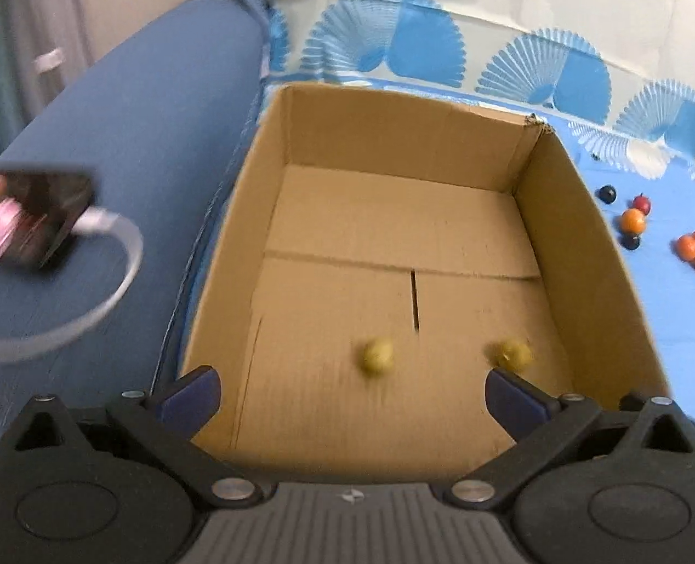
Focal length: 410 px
[request] i need the depth for pixel x=634, y=242
[reply] 432 mm
[request] Quick one: depth of pixel x=251, y=39?
[reply] 474 mm
[request] closer to camera: pixel x=639, y=443 or pixel x=479, y=401?
[reply] pixel x=639, y=443
[request] Find the distance between pixel x=639, y=443 and pixel x=634, y=242.
[reply] 488 mm
[request] Is the camera more than 900 mm away from pixel x=352, y=10? Yes or no?
[reply] no
